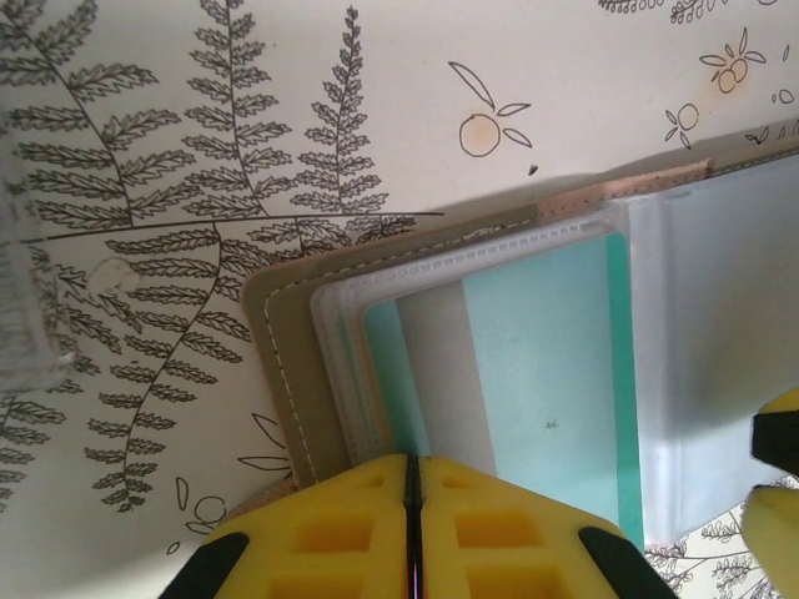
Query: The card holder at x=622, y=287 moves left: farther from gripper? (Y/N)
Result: N.
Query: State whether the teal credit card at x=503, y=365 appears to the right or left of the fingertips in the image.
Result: right
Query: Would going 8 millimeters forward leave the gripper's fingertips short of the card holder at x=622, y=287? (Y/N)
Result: Y.
